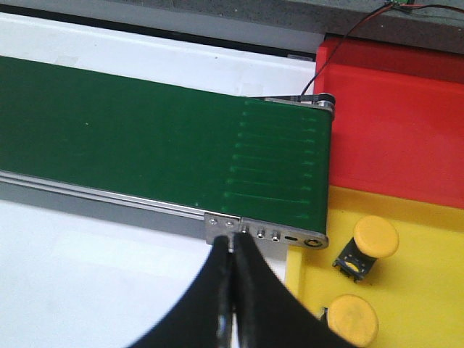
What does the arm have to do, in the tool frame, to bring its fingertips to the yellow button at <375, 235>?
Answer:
Right by 12.1 cm; down by 9.4 cm; forward by 17.0 cm
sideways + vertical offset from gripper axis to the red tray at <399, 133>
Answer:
Right by 21.7 cm; down by 5.6 cm
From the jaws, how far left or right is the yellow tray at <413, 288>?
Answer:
Right by 17.9 cm
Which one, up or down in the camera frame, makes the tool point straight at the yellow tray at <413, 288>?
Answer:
Down
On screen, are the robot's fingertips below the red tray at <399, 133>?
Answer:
Yes
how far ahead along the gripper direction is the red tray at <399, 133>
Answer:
36.1 cm
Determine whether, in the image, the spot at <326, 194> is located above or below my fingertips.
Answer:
Above
